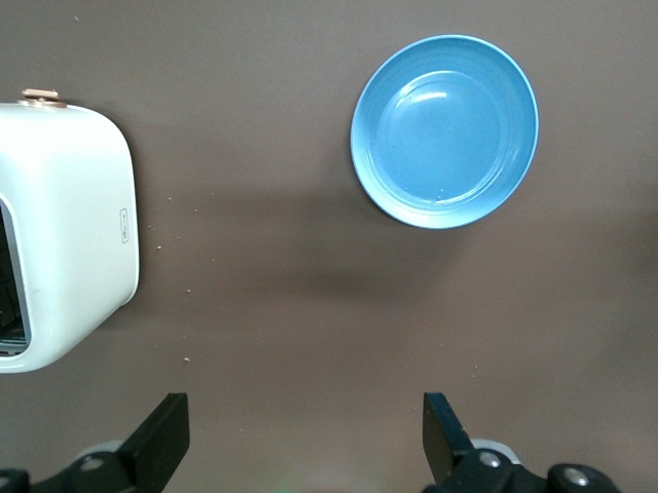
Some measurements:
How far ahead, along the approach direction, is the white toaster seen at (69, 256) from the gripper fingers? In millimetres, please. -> Approx. 176 mm.
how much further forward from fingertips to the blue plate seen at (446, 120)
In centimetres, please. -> 28.4 cm forward.
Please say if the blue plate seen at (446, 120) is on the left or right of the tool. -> That's right.
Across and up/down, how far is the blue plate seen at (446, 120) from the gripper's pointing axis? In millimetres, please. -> Move the gripper 134 mm to the right and 180 mm up.
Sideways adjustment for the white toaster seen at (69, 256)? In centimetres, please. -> 21.4 cm to the left, more or less.
